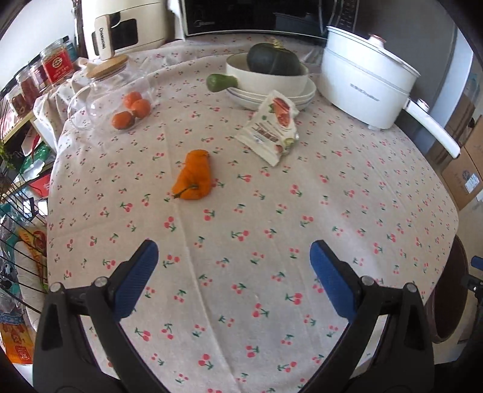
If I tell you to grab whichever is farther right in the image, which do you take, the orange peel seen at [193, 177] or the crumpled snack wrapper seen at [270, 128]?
the crumpled snack wrapper

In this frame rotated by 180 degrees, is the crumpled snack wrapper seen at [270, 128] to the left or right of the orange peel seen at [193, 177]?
left

